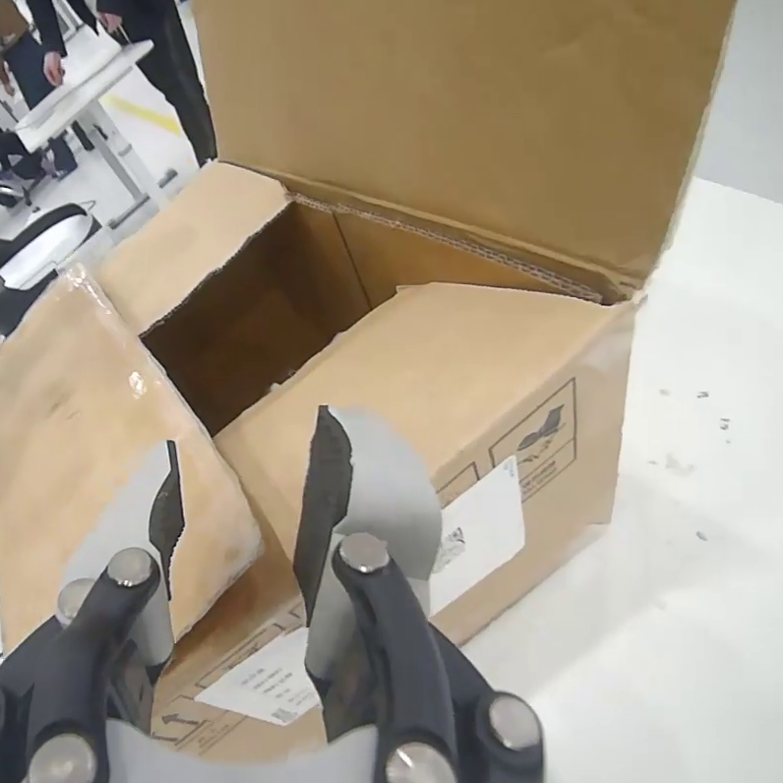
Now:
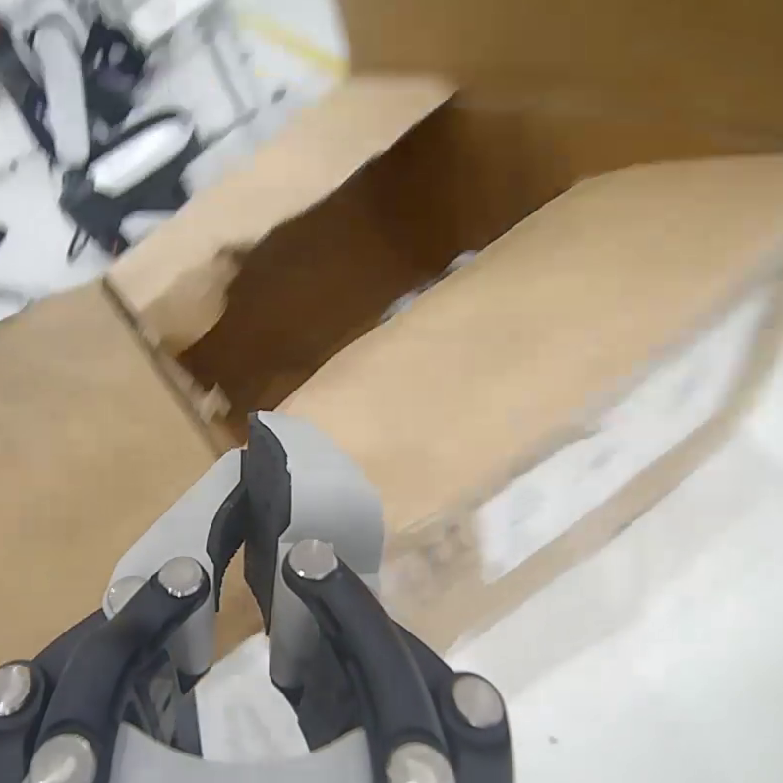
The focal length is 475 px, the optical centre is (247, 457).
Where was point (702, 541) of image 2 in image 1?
[532, 575]
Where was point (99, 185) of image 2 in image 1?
[10, 281]
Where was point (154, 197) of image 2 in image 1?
hidden
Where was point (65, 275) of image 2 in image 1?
out of view
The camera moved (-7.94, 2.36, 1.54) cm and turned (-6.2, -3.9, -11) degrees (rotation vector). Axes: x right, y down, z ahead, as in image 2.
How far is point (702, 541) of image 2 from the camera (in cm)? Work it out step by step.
Match in image 1: (532, 575)
Lens distortion: too large to triangulate
Depth: about 22.5 cm
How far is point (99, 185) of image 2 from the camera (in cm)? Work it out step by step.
Match in image 1: (10, 281)
Lens distortion: small
Without the rotation = (10, 281) rotated by (6.2, 3.9, 11) degrees = (81, 186)
Parallax in x = 81 - 99 = -18 px
Pixels from centre = 81 - 247 = -166 px
Depth = (focal length * move right - pixels from centre * move ahead) / parallax = (475 * (-7.94) - (-166) * 1.54) / (-18) = (-3771.5 - (-255.64)) / (-18) = -3515.86 / (-18) = 195.3 cm
